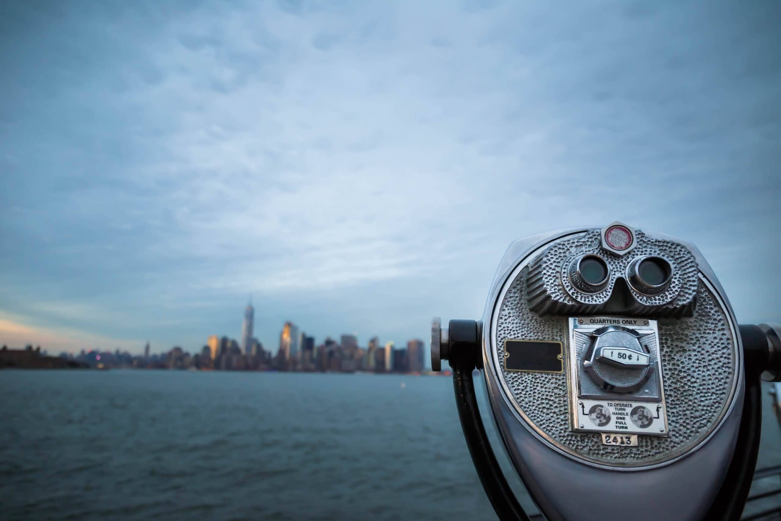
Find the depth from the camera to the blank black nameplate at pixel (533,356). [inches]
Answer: It's roughly 25 inches from the lens.
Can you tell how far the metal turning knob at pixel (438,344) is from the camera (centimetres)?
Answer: Maybe 70 centimetres.
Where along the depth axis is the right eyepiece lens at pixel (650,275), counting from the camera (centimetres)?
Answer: Roughly 64 centimetres.
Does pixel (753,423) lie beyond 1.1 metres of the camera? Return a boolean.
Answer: False
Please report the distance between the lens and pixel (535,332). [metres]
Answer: About 0.66 metres.
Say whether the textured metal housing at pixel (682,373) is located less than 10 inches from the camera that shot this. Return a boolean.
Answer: False
